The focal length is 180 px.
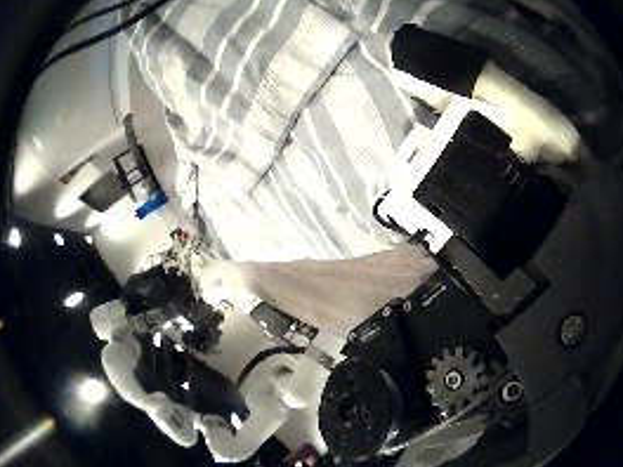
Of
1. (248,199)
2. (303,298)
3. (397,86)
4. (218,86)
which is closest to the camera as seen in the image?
(397,86)

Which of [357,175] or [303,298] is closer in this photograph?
[357,175]

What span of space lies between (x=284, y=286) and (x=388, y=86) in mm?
371

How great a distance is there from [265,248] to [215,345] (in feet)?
0.857

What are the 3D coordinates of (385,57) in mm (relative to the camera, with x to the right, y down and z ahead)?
(32, -79, 52)

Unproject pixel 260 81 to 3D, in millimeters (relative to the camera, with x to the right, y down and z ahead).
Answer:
(-32, -86, 79)

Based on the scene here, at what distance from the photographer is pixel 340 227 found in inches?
5.52

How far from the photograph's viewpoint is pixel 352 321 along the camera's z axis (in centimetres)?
28.4

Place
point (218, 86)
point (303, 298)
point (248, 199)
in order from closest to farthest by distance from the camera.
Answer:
point (218, 86)
point (248, 199)
point (303, 298)

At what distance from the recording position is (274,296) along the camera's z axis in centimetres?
49.4

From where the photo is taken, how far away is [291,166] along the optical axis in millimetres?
129

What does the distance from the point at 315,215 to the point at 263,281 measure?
1.222 ft

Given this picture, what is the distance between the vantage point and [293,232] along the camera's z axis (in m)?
0.186

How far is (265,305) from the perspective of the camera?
1.733 m

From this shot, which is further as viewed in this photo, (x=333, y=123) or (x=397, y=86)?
(x=333, y=123)

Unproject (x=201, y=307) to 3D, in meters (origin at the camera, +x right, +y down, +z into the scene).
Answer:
(-0.225, 0.154, 0.323)

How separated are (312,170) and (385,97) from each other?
0.068m

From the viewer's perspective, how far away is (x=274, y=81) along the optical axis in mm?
79

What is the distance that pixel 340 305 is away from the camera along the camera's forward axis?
0.266 metres

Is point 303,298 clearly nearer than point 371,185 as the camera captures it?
No

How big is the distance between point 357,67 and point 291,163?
0.081 meters

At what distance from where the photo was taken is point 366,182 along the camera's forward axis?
3.95 inches

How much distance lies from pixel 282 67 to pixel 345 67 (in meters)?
0.035
